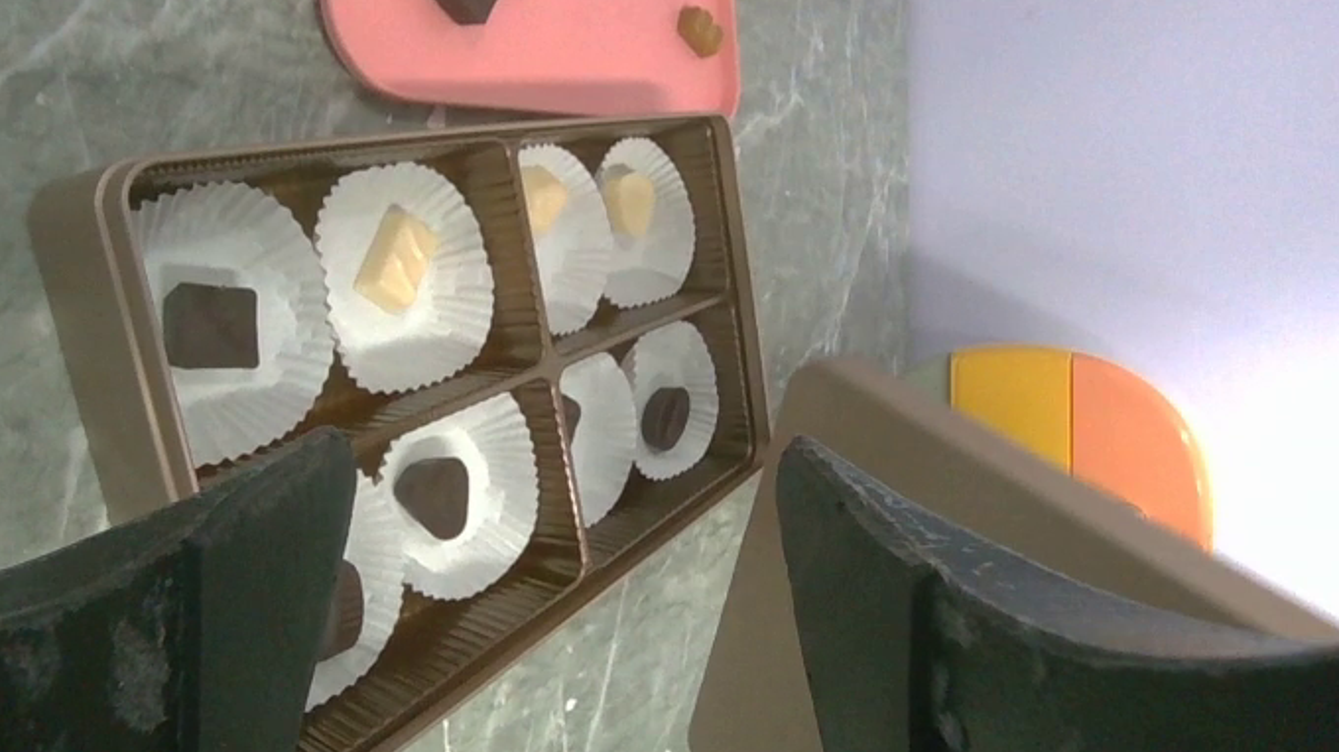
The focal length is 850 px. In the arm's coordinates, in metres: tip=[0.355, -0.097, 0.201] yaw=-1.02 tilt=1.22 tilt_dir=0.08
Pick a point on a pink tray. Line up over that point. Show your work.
Pink tray: pixel (577, 50)
Where the gripper would land: (195, 435)
Offset right in the image ≈ 0.208 m
Offset up in the image ≈ 0.200 m
Image right, in the arm's axes = (cos(yaw), sin(yaw)) = (cos(-1.02), sin(-1.02)) = (0.523, -0.852)
Image up, in the arm's axes = (-sin(yaw), cos(yaw)) = (0.852, 0.523)
Move = offset right * image right + offset up * image up = 0.208 * (0.523, -0.852) + 0.200 * (0.852, 0.523) = (0.279, -0.073) m
New position = tip + move = (0.355, -0.097) + (0.279, -0.073) = (0.634, -0.170) m
Length of the move = sqrt(0.279^2 + (-0.073)^2) = 0.288 m
Lined up before the move (within 0.02 m)? 0.288 >= 0.02, so no
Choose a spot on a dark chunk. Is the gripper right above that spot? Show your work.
Dark chunk: pixel (207, 310)
Where the gripper would land: (195, 435)
Offset right in the image ≈ 0.020 m
Offset up in the image ≈ 0.040 m
Image right, in the arm's axes = (cos(yaw), sin(yaw)) = (cos(-1.02), sin(-1.02)) = (0.523, -0.852)
Image up, in the arm's axes = (-sin(yaw), cos(yaw)) = (0.852, 0.523)
Move = offset right * image right + offset up * image up = 0.020 * (0.523, -0.852) + 0.040 * (0.852, 0.523) = (0.045, 0.004) m
New position = tip + move = (0.355, -0.097) + (0.045, 0.004) = (0.400, -0.093) m
Length of the move = sqrt(0.045^2 + 0.004^2) = 0.045 m
Lined up (within 0.02 m)? 0.045 >= 0.02, so no
